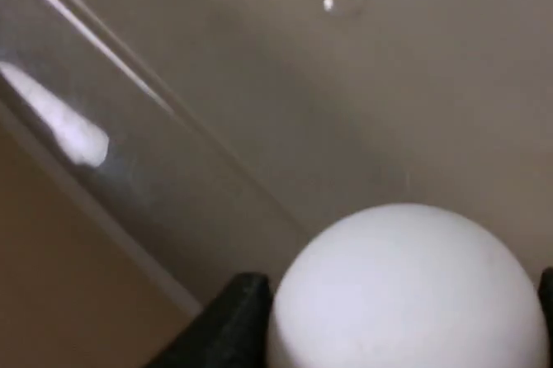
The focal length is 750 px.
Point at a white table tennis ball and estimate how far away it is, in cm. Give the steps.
Pixel: (411, 339)
Endpoints: (273, 310), (540, 310)
Span in the image = 540 − 273 = 267 px
Real span ≈ 3.7 cm
Depth = focal length × real span / span in the image = 750 × 3.7 / 267 = 10.4 cm
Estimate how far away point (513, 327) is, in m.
0.098
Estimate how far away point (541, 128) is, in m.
0.178
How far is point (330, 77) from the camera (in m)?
0.182
